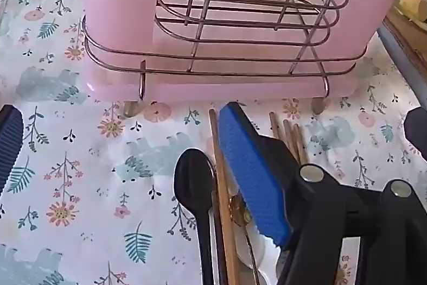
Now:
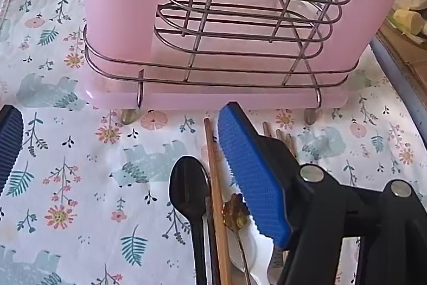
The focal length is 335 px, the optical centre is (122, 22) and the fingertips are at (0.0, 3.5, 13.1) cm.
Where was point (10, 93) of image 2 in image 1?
[9, 87]
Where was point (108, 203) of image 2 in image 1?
[111, 199]
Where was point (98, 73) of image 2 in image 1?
[99, 65]
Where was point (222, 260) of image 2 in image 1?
[229, 256]
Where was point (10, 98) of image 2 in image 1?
[10, 92]
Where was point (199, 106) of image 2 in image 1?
[204, 97]
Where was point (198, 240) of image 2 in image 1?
[204, 236]
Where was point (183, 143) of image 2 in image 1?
[187, 135]
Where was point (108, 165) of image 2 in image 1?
[111, 160]
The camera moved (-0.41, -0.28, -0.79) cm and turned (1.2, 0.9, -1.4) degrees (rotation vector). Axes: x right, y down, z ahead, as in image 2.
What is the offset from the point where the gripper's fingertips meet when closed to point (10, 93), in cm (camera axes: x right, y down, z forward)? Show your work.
Same point in image 1: (9, 87)
Lens distortion: small
Corrected for the turn = (9, 87) rotated by (-1.2, -0.9, 1.4) degrees = (1, 92)
Shift in x = 1 − 10 = -9 px, too small to triangulate
Estimated depth ≈ 29.2 cm
Right of the camera ≈ -10.4 cm
Down from the camera ≈ 6.6 cm
Offset = (right, down, depth) − fingertips = (-10.4, 6.6, 29.2) − (0.0, 3.5, 13.1) = (-10.4, 3.1, 16.1) cm
Between the fingers? no
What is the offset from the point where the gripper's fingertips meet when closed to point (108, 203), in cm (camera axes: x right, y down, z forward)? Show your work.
Same point in image 1: (111, 199)
Lens distortion: too large to triangulate
Estimated depth ≈ 22.9 cm
Right of the camera ≈ -1.1 cm
Down from the camera ≈ 13.8 cm
Offset = (right, down, depth) − fingertips = (-1.1, 13.8, 22.9) − (0.0, 3.5, 13.1) = (-1.1, 10.3, 9.8) cm
Between the fingers? no
